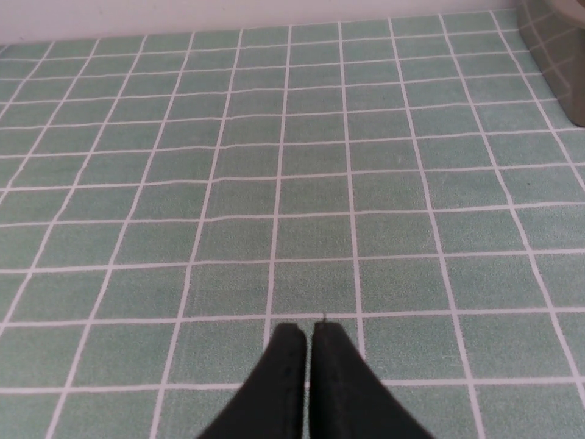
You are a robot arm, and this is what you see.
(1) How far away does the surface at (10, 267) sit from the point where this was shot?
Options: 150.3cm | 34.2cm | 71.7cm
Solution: 34.2cm
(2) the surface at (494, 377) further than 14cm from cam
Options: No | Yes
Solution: Yes
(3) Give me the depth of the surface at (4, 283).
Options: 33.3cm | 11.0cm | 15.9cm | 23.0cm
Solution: 33.3cm
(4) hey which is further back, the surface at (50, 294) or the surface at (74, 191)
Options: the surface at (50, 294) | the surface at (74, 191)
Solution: the surface at (74, 191)
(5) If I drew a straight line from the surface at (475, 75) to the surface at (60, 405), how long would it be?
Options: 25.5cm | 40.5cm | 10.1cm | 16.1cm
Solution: 40.5cm
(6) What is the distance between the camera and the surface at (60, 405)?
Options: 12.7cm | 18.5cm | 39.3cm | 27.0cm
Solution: 27.0cm
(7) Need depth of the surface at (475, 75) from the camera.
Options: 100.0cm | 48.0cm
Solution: 48.0cm
